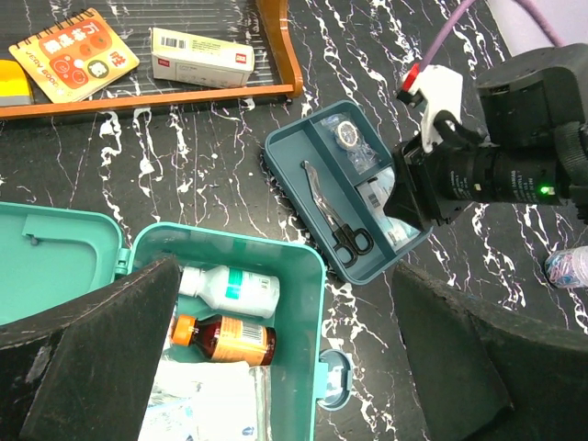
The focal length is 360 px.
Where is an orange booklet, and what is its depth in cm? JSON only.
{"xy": [75, 53], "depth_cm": 39.9}
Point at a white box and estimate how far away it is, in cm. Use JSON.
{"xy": [201, 57], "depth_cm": 40.0}
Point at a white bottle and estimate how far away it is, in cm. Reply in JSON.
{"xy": [230, 290], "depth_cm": 35.6}
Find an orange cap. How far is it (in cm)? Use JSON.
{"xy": [184, 330], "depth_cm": 34.4}
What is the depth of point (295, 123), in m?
0.46
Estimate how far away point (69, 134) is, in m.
0.39
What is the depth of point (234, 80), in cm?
43.2
